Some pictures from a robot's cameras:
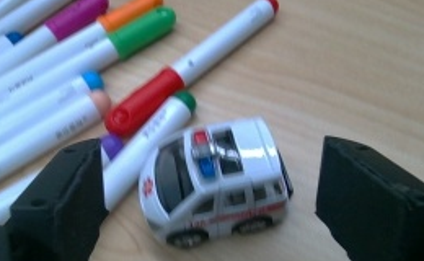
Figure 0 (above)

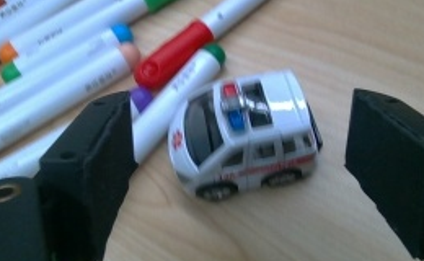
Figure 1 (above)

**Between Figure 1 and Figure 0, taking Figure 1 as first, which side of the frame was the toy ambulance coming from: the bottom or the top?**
The top.

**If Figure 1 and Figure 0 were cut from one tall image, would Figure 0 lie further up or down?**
Up.

